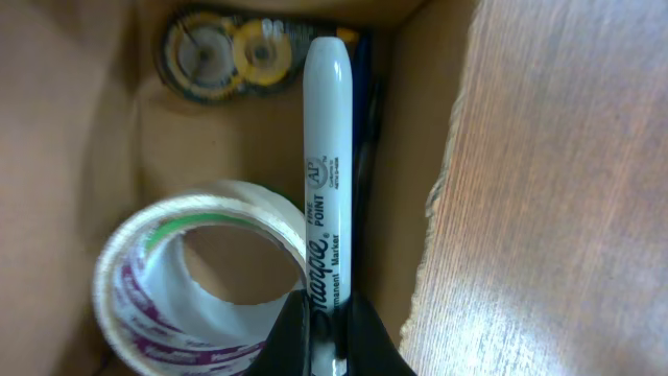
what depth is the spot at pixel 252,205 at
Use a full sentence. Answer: Measured from the camera, the spot at pixel 252,205 is 0.122 metres away.
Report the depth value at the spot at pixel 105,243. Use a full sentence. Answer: The estimated depth of the spot at pixel 105,243 from the camera is 0.174 metres.
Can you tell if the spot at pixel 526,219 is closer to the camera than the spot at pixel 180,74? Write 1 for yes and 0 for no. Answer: 0
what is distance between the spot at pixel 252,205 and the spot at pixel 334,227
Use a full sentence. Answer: The 3D distance between the spot at pixel 252,205 and the spot at pixel 334,227 comes to 0.052 metres.
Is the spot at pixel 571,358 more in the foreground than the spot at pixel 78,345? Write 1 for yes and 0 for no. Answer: 0
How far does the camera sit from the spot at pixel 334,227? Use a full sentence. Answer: The spot at pixel 334,227 is at a depth of 0.080 metres.
